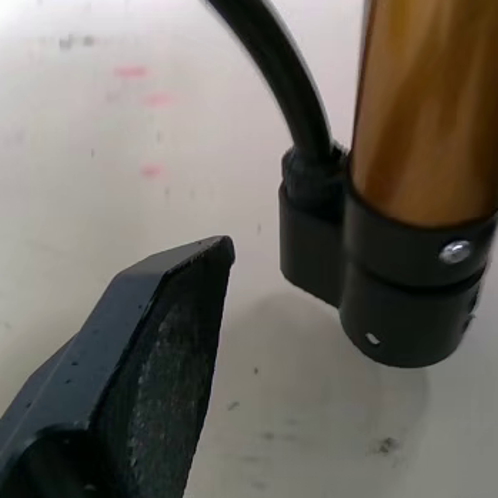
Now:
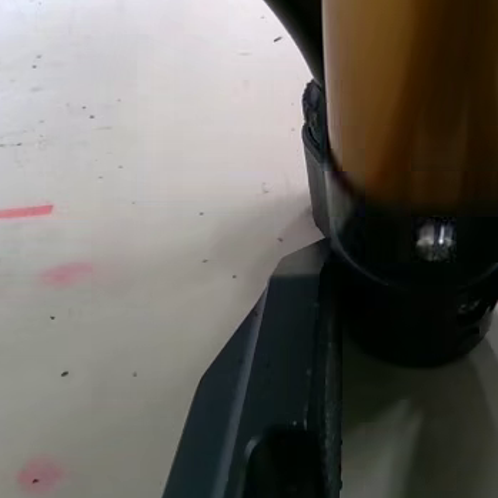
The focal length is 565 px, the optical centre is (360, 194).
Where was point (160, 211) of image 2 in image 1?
[206, 73]
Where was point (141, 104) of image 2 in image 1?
[197, 23]
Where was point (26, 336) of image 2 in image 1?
[134, 120]
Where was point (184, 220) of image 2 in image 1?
[220, 78]
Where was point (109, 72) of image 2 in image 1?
[176, 5]
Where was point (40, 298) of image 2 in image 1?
[140, 106]
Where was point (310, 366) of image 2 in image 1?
on the gripper
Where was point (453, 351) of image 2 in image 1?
on the gripper
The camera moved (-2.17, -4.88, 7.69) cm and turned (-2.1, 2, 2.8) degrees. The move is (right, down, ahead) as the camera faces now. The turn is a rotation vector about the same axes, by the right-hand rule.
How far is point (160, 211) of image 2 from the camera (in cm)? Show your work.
Same point in image 1: (206, 73)
Lens distortion: small
With the camera's turn undone = (206, 73) rotated by (2.1, -2, -2.8) degrees = (177, 58)
Disparity in y = 58 - 211 = -153 px
Pixels from centre = 58 - 194 = -136 px
Depth = (focal length · move down - pixels from centre · move ahead) / disparity = (565 · (-4.88) - (-136) · 7.69) / (-153) = (-2757.2 - (-1045.84)) / (-153) = -1711.36 / (-153) = 11.2 cm
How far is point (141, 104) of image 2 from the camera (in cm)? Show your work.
Same point in image 1: (197, 23)
Lens distortion: small
With the camera's turn undone = (197, 23) rotated by (2.1, -2, -2.8) degrees = (164, 7)
Disparity in y = 7 - 104 = -97 px
Pixels from centre = 7 - 194 = -187 px
Depth = (focal length · move down - pixels from centre · move ahead) / disparity = (565 · (-4.88) - (-187) · 7.69) / (-97) = (-2757.2 - (-1438.03)) / (-97) = -1319.17 / (-97) = 13.6 cm
